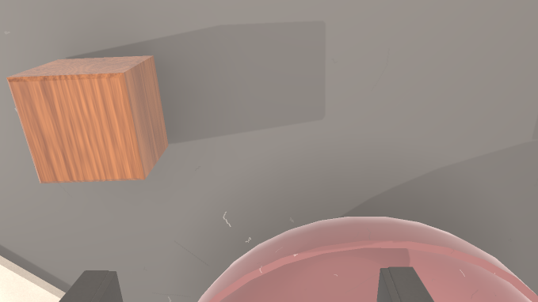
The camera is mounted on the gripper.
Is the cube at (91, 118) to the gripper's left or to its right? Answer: Left.
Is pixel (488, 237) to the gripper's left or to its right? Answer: Right.
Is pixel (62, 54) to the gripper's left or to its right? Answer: Left.
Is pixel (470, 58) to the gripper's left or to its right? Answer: Right.
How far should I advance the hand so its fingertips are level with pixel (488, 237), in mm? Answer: About 90 mm.
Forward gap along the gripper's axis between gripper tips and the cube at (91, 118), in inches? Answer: About 1.9 in.
